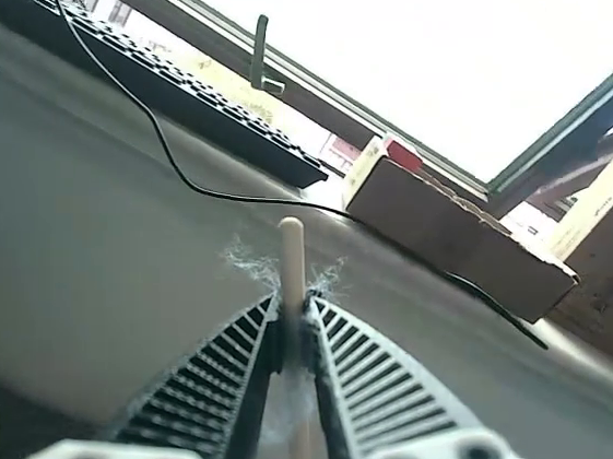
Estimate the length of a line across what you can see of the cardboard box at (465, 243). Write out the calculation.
Physical size ~ 18.3 cm
Opposite edges: (359, 174), (556, 303)
Size in pixels = sqrt((556 - 359)**2 + (303 - 174)**2) = 235 px
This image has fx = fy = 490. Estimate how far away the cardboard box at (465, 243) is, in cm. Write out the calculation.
Distance = focal length * physical size / size in pixels = 490 * 18.3 / 235 = 38.2 cm
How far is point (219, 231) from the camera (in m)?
0.387
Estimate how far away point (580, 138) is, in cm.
69.0
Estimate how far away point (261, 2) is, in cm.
67.9
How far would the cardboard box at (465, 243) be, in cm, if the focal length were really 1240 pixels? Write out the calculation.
Distance = focal length * physical size / size in pixels = 1240 * 18.3 / 235 = 96.6 cm
